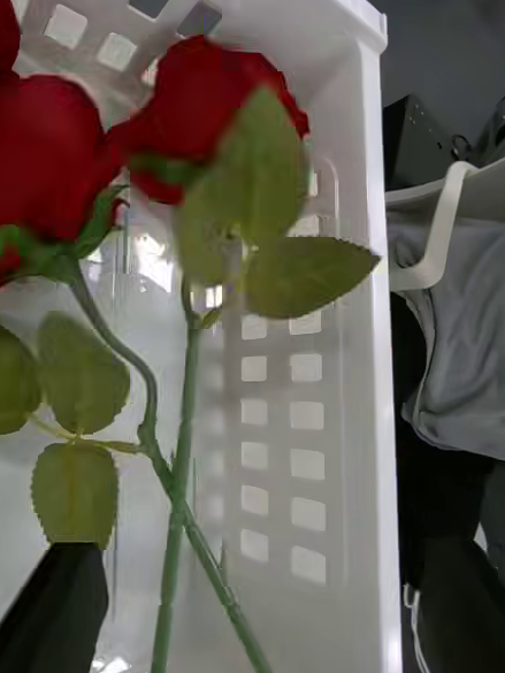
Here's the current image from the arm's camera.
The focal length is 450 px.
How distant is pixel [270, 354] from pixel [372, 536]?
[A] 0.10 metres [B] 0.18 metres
[A]
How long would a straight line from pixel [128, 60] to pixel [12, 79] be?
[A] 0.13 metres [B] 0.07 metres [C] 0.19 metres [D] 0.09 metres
[D]
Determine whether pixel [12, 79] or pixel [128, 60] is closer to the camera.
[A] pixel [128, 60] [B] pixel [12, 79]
[B]
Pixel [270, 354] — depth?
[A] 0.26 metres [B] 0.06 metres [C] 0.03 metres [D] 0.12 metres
[A]
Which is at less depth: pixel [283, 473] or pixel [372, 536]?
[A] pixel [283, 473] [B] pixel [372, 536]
[B]
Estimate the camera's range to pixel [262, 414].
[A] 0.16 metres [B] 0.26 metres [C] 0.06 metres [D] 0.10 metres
[B]
